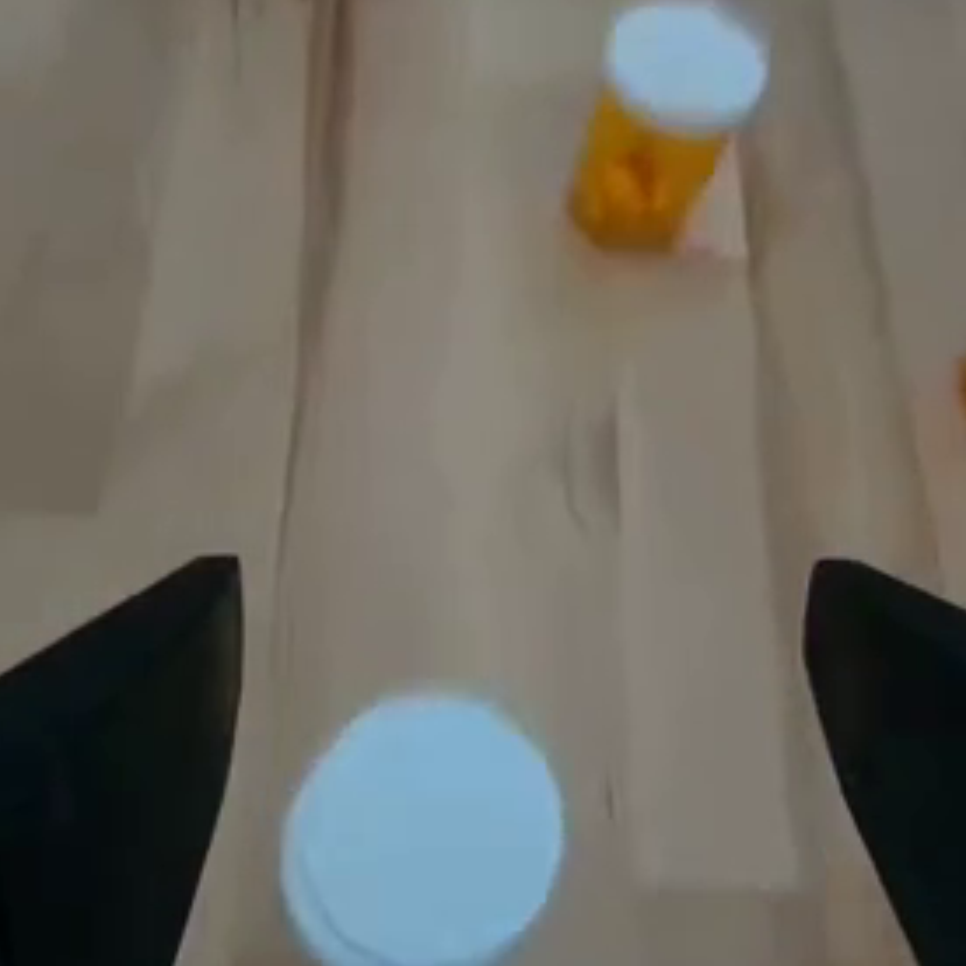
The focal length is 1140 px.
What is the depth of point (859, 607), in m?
0.097
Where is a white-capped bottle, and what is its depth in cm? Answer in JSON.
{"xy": [425, 838], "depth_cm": 18.4}
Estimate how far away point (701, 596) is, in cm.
31.0
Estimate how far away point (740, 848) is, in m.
0.281
